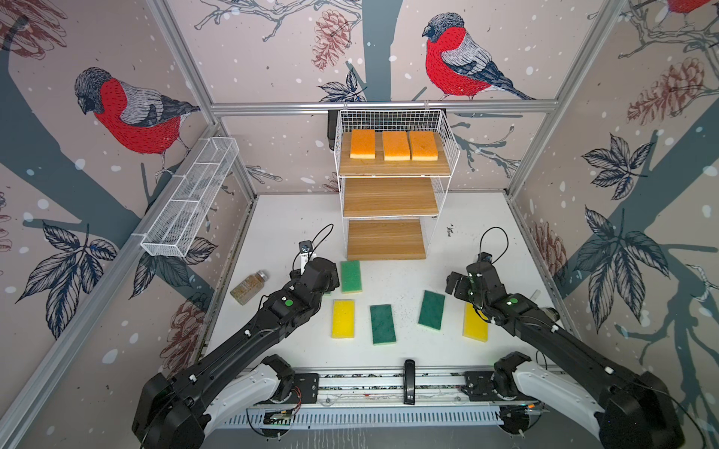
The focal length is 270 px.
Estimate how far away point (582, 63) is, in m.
0.827
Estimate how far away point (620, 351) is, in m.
0.734
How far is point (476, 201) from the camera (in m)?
1.202
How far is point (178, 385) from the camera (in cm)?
41.3
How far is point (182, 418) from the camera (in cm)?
37.7
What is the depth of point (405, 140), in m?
0.769
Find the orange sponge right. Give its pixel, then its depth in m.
(423, 147), 0.747 m
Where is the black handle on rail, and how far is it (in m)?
(409, 367), 0.750 m
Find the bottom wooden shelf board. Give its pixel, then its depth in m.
(368, 240), 1.060 m
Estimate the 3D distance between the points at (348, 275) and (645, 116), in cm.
90.7
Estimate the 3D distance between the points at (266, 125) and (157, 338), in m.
0.755
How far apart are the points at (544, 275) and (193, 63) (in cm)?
139.0
